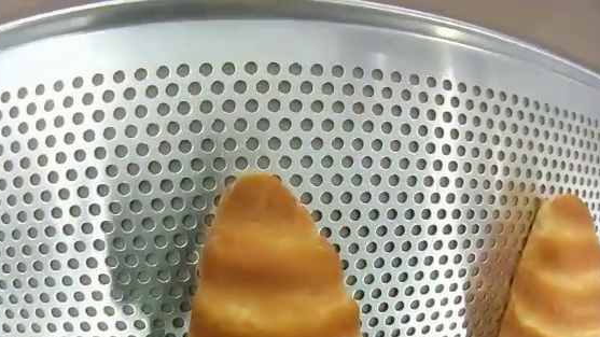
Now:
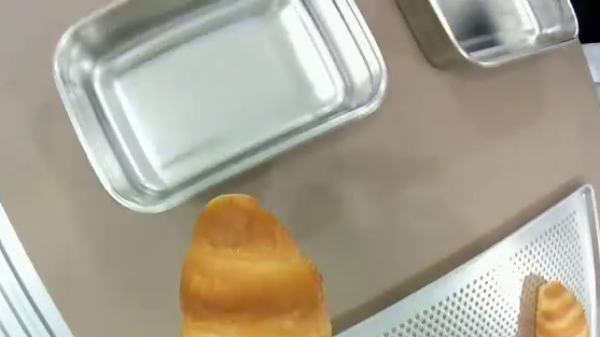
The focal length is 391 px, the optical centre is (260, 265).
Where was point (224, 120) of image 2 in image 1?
out of view
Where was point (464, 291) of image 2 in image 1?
[383, 83]
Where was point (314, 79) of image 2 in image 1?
out of view
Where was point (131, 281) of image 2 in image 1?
out of view
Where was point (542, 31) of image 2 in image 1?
out of view
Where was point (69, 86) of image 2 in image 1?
out of view
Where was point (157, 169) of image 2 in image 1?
out of view
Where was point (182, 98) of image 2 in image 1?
out of view
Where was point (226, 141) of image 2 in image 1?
out of view
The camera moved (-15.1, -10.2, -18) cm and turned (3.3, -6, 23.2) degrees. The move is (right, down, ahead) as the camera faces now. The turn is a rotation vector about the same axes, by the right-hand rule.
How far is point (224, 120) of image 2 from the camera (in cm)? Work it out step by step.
In image 1: out of view, so can't triangulate
Estimated depth: about 25.9 cm
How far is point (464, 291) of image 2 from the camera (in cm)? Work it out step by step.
In image 1: (383, 83)
Lens distortion: too large to triangulate
Estimated depth: about 31.7 cm
